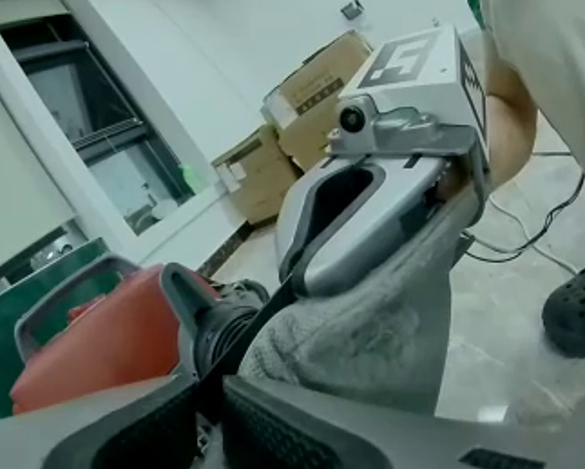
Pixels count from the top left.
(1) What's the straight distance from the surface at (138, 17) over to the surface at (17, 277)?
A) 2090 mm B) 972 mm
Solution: A
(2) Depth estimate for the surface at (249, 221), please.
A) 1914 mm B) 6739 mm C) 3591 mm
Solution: A
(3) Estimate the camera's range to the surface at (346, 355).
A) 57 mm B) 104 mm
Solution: B
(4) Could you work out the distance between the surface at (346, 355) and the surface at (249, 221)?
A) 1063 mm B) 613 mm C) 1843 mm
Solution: C
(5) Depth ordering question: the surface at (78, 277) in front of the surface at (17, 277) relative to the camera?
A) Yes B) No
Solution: A
